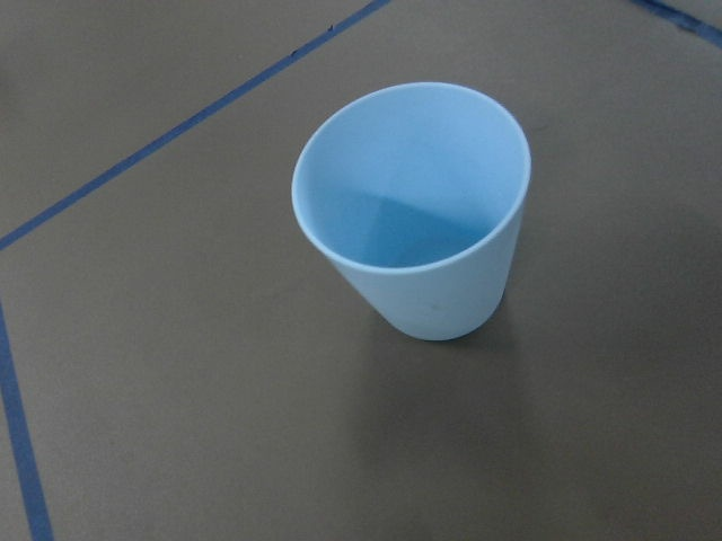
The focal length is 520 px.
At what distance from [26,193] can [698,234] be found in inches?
15.30

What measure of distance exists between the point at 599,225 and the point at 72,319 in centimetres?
27.6

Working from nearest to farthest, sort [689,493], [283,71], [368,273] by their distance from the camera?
[368,273] → [689,493] → [283,71]

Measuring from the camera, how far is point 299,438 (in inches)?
8.98

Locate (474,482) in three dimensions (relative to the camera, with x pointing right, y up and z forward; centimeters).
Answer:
(4.4, -8.1, 20.3)

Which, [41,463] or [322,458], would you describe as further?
[41,463]

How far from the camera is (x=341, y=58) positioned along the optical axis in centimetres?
32.8

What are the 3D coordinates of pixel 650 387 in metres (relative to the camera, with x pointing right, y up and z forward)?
(0.111, -0.044, 0.202)

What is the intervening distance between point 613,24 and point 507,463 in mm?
240

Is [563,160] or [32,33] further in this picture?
[32,33]

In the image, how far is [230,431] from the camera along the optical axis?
0.238m

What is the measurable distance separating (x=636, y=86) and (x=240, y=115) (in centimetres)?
22.4

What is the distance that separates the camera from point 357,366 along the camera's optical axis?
236 millimetres

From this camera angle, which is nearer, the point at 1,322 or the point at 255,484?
the point at 255,484

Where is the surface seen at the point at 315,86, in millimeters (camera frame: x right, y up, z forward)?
(-28, 115, 323)

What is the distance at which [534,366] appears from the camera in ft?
0.709

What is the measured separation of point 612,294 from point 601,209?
0.043m

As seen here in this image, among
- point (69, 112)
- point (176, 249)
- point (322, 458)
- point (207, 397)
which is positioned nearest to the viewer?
point (322, 458)

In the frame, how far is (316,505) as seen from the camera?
214 mm

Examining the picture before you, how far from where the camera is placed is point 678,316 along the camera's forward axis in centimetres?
21.0

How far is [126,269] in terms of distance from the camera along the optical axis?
0.296 m

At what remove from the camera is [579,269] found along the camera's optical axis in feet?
0.751

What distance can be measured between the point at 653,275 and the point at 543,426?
0.080 metres
